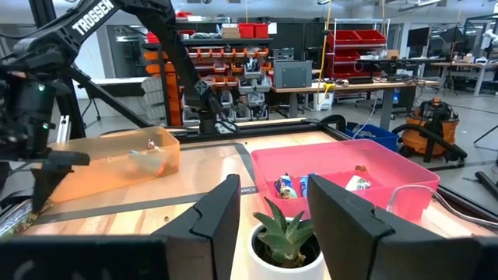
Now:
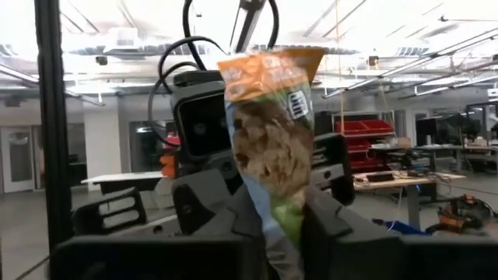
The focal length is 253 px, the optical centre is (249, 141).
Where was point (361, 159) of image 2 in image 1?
[348, 71]
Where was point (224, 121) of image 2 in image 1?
moved
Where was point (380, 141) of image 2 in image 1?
[370, 52]
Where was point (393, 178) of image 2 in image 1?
[372, 82]
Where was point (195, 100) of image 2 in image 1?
moved
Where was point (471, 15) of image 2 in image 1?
out of view
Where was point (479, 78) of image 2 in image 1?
out of view
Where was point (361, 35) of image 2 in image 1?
out of view
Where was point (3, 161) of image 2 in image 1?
out of view
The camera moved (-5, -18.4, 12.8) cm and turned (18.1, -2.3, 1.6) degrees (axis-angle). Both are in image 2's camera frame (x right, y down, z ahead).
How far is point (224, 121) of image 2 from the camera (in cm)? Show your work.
Same point in image 1: it moved, so can't triangulate
Estimated depth ~ 18.6 cm
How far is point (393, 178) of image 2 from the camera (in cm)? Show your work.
Same point in image 1: (372, 82)
Lens distortion: small
Corrected for the turn = (372, 82) rotated by (-18.1, 2.3, -1.6) degrees = (381, 159)
Parallax in y = 159 - 178 = -19 px
Pixels from centre = 159 - 141 = 18 px
Depth = (focal length * move down - pixels from centre * move ahead) / parallax = (253 * (-18.4) - 18 * 12.8) / (-19) = (-4655.2 - 230.4) / (-19) = -4885.6 / (-19) = 257.1 cm
